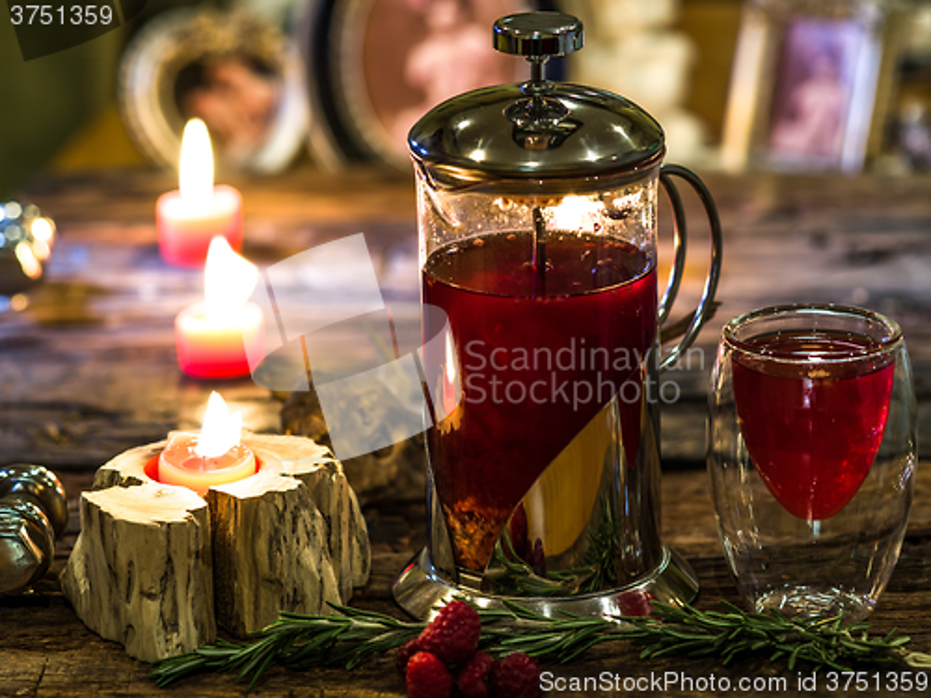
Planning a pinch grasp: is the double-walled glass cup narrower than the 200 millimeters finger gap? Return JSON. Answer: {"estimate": true}
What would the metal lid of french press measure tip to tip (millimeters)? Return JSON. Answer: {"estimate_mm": 81}
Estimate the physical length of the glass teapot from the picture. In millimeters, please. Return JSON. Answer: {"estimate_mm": 208}
